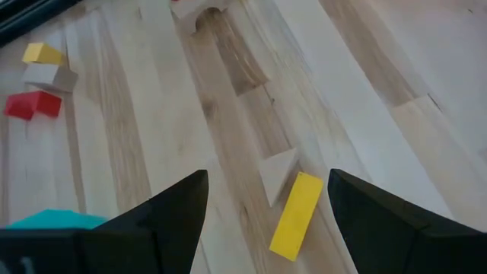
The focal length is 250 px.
lateral offset of the wooden wedge at [277, 174] from the gripper fingers? Use a full sentence.

Measured sideways from the fingers, the position of the wooden wedge at [277, 174] is 1.7 cm to the right.

To point the jaws dead-on at the yellow oblong block at [296, 215], how much should they move horizontally and vertically in the gripper's own frame? Use a full sentence.

To line the gripper up with the yellow oblong block at [296, 215], it should move 3.3 cm to the right and 8.5 cm down.

Robot, how far forward along the approach axis is the yellow oblong block at [296, 215] from your fingertips? Use a full sentence.

Only counting the approach direction, the yellow oblong block at [296, 215] is forward of the fingertip plane by 8.5 cm.

Moving forward 8 cm along where it's aimed, does the hand stay short of the wooden wedge at [277, 174]?

Yes

